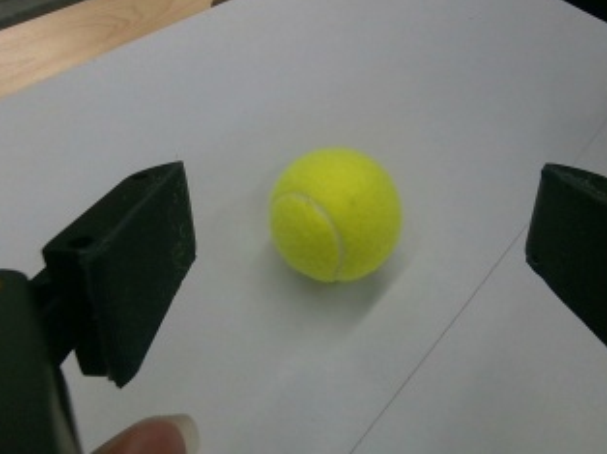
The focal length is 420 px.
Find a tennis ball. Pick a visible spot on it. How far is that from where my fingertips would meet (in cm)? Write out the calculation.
Where the fingertips would meet: pixel (353, 203), depth ≈ 10.8 cm
Tennis ball: pixel (335, 211), depth ≈ 18.2 cm
Forward = object depth - fingertip depth = 18.2 - 10.8 = 7.4 cm
Right of the fingertips ≈ -0.4 cm
Down from the fingertips ≈ 0.0 cm
Distance = √(forward² + right² + down²) = √(7.4² + (-0.4)² + 0.0²) = 7.4 cm
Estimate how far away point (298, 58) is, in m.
0.326
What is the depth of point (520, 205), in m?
0.275
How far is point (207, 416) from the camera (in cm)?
18.5
